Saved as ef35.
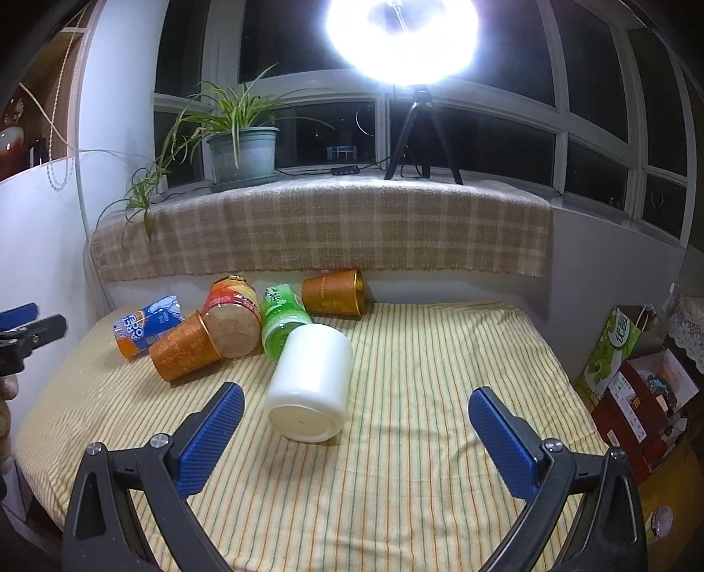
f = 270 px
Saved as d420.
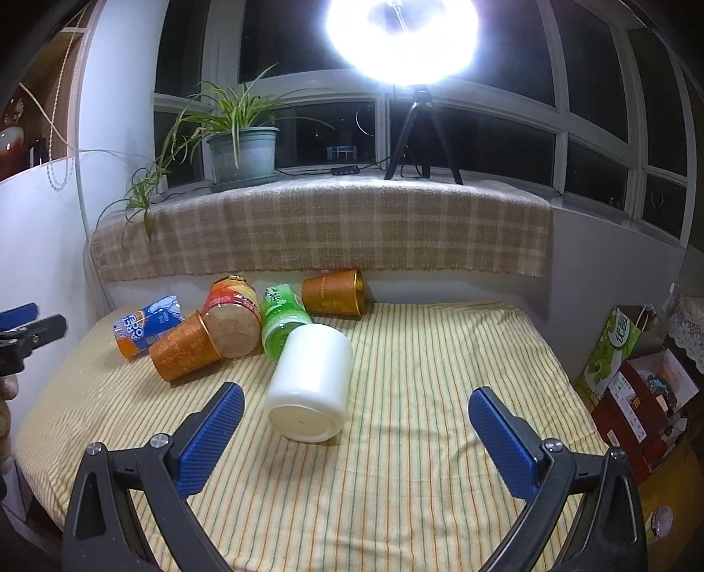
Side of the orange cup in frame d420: left.
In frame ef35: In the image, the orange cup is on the left.
